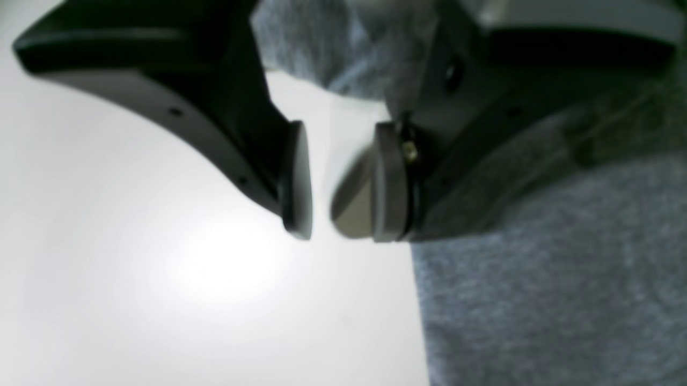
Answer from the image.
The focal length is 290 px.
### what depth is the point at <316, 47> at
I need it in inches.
5.0 inches

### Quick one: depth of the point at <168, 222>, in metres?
0.154 metres

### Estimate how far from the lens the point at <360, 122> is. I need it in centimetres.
13.7 centimetres

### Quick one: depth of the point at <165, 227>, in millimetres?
153 millimetres

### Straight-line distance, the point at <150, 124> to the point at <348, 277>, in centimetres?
14.6 centimetres

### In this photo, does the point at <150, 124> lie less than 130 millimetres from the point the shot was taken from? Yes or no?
no

